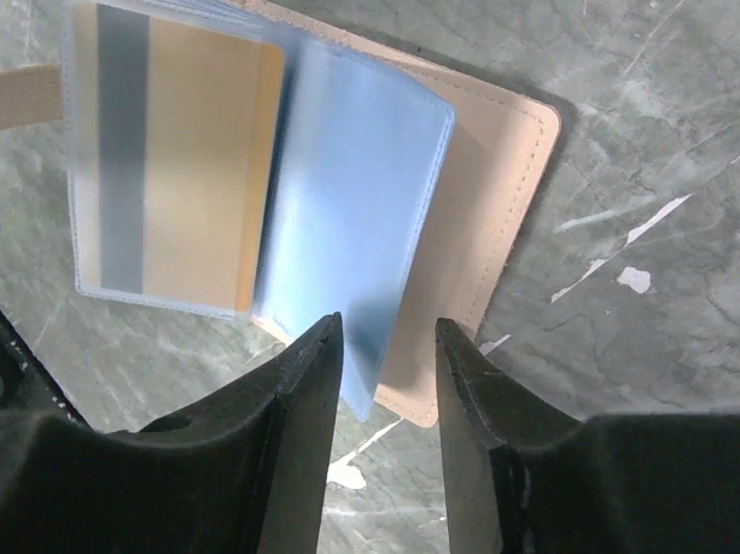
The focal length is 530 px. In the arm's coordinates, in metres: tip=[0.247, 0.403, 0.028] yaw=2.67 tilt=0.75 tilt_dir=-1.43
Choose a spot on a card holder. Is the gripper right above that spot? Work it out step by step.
Card holder: pixel (214, 95)
Going straight down, the gripper lands at: (386, 327)
Error right in the image ≈ -0.048 m
Error up in the image ≈ 0.063 m
Image right, in the arm's axes = (cos(yaw), sin(yaw)) = (cos(2.67), sin(2.67)) = (-0.891, 0.454)
Image up, in the arm's axes = (-sin(yaw), cos(yaw)) = (-0.454, -0.891)
Move = error right * image right + error up * image up = -0.048 * (-0.891, 0.454) + 0.063 * (-0.454, -0.891) = (0.014, -0.078) m
New position = tip + move = (0.247, 0.403) + (0.014, -0.078) = (0.261, 0.325) m
Length of the move = sqrt(0.014^2 + (-0.078)^2) = 0.079 m
Lined up (within 0.02 m)? 0.079 >= 0.02, so no
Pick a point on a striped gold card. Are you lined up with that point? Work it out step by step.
Striped gold card: pixel (174, 98)
Going straight down, the gripper lands at: (386, 327)
Error right in the image ≈ -0.057 m
Error up in the image ≈ 0.063 m
Image right, in the arm's axes = (cos(yaw), sin(yaw)) = (cos(2.67), sin(2.67)) = (-0.891, 0.454)
Image up, in the arm's axes = (-sin(yaw), cos(yaw)) = (-0.454, -0.891)
Move = error right * image right + error up * image up = -0.057 * (-0.891, 0.454) + 0.063 * (-0.454, -0.891) = (0.022, -0.082) m
New position = tip + move = (0.247, 0.403) + (0.022, -0.082) = (0.269, 0.321) m
Length of the move = sqrt(0.022^2 + (-0.082)^2) = 0.085 m
Lined up (within 0.02 m)? 0.085 >= 0.02, so no
